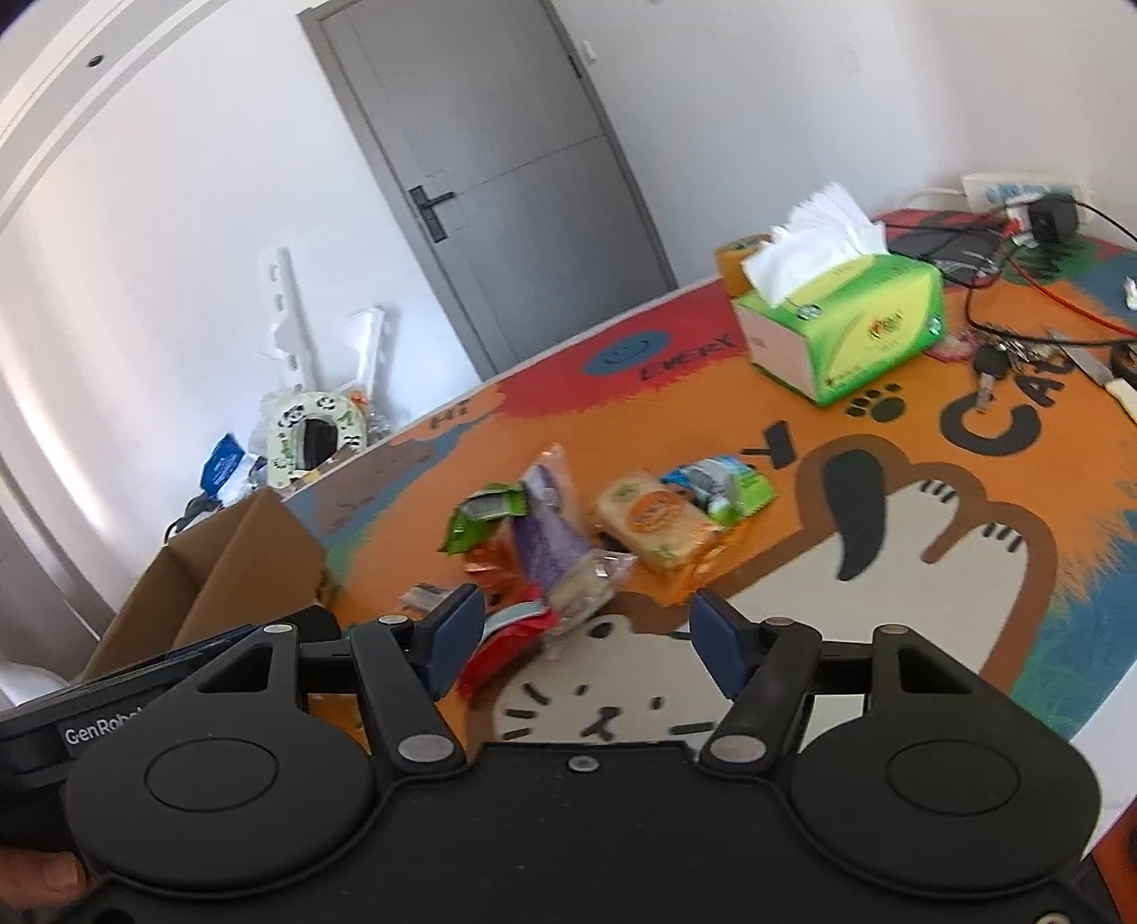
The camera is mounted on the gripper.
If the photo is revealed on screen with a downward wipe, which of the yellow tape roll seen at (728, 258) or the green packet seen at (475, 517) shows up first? The yellow tape roll.
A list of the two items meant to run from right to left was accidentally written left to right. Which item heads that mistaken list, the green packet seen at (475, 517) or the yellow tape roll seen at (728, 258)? The green packet.
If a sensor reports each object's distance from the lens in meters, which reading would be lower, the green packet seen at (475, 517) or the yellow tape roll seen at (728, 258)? The green packet.
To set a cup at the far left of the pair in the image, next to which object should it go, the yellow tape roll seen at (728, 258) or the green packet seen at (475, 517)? The green packet.
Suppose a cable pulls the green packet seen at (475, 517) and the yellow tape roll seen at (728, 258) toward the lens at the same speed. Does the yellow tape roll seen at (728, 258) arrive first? No.
